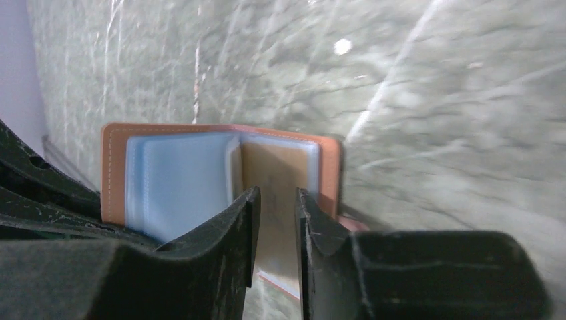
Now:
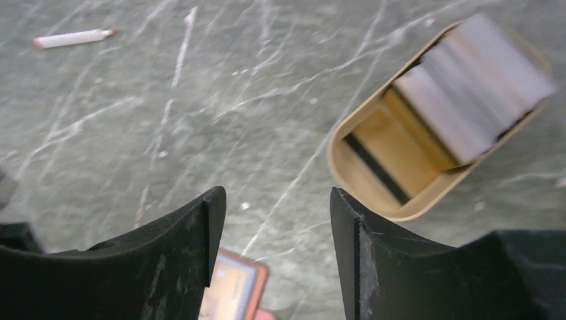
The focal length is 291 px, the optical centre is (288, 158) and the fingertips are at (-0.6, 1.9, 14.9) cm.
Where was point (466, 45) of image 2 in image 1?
out of view
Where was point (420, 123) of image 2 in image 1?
out of view
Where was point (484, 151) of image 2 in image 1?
out of view
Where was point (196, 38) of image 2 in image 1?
out of view
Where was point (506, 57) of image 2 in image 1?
out of view
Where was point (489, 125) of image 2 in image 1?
out of view
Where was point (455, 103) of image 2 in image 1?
out of view
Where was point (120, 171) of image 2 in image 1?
[170, 30]
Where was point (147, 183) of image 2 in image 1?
[198, 39]
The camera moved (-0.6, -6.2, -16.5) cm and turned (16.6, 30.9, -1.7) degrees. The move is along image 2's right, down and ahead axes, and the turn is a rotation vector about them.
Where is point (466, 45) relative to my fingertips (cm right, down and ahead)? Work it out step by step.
Match in image 1: out of view, so can't triangulate
Estimated depth ≈ 22.8 cm
Right of the camera ≈ 14.2 cm
Down from the camera ≈ -9.0 cm
Offset = (right, down, depth) - fingertips = (14.2, -9.0, 22.8) - (-0.6, 1.9, 14.9) = (14.8, -10.9, 7.9) cm
Between the fingers? no
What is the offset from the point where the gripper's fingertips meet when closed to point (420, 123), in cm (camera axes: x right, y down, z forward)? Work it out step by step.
Match in image 1: out of view, so can't triangulate
Estimated depth ≈ 24.2 cm
Right of the camera = (x - centre x) · depth / focal length = (420 - 288) · 24.2 / 291 = 11.0 cm
Down from the camera = (y - centre y) · depth / focal length = (123 - 158) · 24.2 / 291 = -2.9 cm
Offset = (right, down, depth) - fingertips = (11.0, -2.9, 24.2) - (-0.6, 1.9, 14.9) = (11.6, -4.8, 9.3) cm
Between the fingers? no
